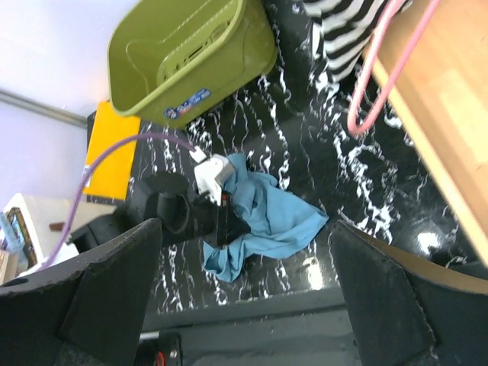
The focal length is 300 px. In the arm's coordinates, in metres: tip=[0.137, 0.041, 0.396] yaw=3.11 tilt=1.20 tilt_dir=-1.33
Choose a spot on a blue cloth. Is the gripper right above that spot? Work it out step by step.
Blue cloth: at (284, 223)
Where the gripper would land: (387, 247)
Offset right in the picture ≈ -0.169 m
Offset up in the picture ≈ 0.050 m
Picture right, in the arm's axes = (cos(yaw), sin(yaw)) = (cos(3.11), sin(3.11)) = (-1.000, 0.032)
Picture up, in the arm's axes = (-sin(yaw), cos(yaw)) = (-0.032, -1.000)
Move = offset right × picture right + offset up × picture up = -0.169 × (-1.000, 0.032) + 0.050 × (-0.032, -1.000) = (0.167, -0.055) m
Target = tip + move = (0.137, 0.041) + (0.167, -0.055) = (0.304, -0.014) m
Length of the move = √(0.167² + (-0.055)²) = 0.176 m
Lined up (within 0.02 m)? 0.176 ≥ 0.02, so no
